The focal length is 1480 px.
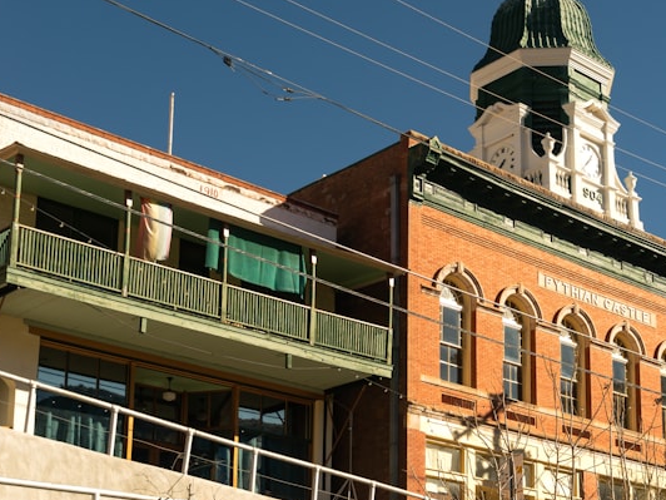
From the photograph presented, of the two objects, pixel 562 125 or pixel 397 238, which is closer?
pixel 397 238

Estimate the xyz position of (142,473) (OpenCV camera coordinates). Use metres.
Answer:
(-2.67, 3.12, 20.92)

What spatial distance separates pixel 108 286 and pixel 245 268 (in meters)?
3.52

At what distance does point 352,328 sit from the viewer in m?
28.4

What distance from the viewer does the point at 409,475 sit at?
2796cm

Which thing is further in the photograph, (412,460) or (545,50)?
(545,50)

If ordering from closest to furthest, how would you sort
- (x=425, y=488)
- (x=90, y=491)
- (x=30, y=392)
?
(x=90, y=491)
(x=30, y=392)
(x=425, y=488)

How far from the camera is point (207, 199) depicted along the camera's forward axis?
27733 millimetres

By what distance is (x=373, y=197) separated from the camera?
100ft

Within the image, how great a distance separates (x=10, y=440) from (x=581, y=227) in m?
16.6

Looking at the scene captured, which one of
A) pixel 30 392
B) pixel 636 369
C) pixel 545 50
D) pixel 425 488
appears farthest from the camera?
pixel 545 50

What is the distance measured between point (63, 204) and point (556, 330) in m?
11.5

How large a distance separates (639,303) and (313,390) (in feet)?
30.0

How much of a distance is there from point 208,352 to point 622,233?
1143 cm

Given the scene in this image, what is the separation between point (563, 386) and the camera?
3247cm

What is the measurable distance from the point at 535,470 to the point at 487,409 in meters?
1.58

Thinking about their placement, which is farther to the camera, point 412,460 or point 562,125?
point 562,125

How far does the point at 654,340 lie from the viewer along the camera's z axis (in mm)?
34824

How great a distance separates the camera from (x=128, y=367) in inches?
1058

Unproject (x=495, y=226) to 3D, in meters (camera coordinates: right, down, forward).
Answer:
(3.46, -0.51, 31.54)

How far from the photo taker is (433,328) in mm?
29775

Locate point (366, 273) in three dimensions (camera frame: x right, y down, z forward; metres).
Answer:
(0.67, 0.48, 29.90)

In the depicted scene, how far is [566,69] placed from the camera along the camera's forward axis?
40387mm
